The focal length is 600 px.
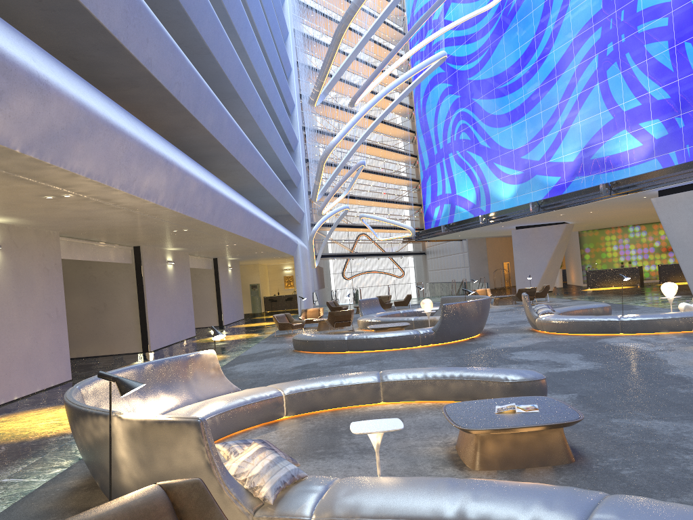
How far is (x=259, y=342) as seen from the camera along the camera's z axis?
19352mm

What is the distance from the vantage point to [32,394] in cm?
1219

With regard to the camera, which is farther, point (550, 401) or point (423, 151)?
point (423, 151)

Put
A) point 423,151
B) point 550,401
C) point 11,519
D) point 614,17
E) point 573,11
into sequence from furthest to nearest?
1. point 423,151
2. point 573,11
3. point 614,17
4. point 550,401
5. point 11,519

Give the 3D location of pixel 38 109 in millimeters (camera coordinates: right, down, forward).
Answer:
(-3377, -1874, 6570)

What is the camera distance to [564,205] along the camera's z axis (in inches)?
1047

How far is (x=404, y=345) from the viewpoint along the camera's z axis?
46.5 feet

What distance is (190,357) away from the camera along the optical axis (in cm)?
771

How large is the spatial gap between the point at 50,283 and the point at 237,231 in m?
6.23

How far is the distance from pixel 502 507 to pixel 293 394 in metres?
4.76

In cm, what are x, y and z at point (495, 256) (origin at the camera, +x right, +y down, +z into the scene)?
(1253, -203, 5036)

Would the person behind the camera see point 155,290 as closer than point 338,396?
No

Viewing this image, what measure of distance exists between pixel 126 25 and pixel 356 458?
805cm

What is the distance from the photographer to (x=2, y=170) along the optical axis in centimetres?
729

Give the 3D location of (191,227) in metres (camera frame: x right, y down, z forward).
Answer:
(-4.00, -1.36, 15.53)

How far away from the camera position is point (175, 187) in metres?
11.7

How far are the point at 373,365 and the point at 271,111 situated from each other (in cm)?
2552

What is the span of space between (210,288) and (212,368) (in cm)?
2282

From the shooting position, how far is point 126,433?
4029mm

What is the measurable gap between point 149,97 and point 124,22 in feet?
17.8

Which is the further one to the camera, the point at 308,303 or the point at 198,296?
the point at 308,303

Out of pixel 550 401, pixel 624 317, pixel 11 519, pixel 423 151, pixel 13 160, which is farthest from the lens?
pixel 423 151

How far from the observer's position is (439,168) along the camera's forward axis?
137 feet
